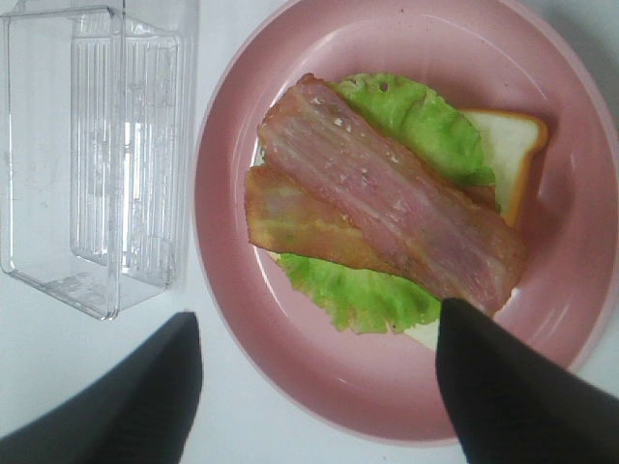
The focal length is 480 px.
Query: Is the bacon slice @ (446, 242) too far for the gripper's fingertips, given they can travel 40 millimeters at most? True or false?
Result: True.
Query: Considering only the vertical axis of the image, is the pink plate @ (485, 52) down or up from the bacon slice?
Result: Up.
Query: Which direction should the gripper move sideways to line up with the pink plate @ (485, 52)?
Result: Right.
